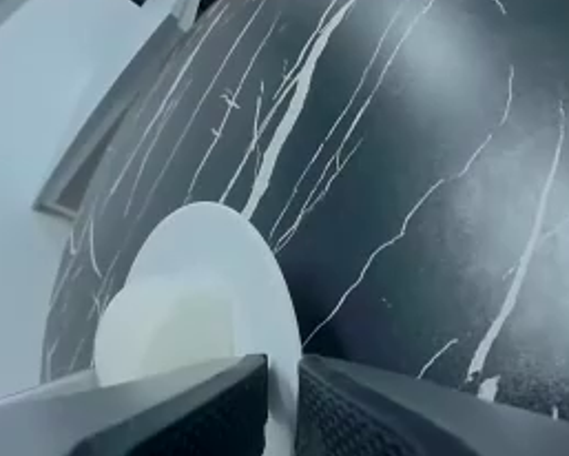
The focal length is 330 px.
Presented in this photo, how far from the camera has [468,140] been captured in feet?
0.424

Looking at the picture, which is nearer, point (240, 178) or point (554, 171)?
point (554, 171)

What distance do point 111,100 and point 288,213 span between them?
0.821 m

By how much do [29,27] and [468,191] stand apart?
2.112 metres

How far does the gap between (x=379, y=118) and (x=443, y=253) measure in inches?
3.23

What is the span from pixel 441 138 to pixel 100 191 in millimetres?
532

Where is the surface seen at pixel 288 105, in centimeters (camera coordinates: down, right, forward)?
(-8.8, 0.3, 22.9)

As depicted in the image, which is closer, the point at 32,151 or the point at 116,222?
the point at 116,222

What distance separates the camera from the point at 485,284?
109 millimetres

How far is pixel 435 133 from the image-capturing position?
14.2 cm

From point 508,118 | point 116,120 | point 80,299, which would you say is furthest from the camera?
point 116,120

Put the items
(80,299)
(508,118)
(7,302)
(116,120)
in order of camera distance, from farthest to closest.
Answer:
(7,302) → (116,120) → (80,299) → (508,118)

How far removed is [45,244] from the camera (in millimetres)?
1126

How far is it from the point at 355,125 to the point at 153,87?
50.1 cm

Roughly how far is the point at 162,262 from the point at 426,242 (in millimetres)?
126

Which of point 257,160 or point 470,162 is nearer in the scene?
point 470,162

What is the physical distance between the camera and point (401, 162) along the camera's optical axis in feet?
0.490

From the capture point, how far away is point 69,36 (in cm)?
151.7

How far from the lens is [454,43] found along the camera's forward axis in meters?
0.148

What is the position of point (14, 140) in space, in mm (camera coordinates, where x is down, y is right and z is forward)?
(-334, -1125, 1132)

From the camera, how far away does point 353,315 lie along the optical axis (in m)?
0.141

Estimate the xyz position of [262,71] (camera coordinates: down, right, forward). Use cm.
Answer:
(-13.9, -2.0, 27.7)

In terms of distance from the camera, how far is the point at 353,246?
0.153m
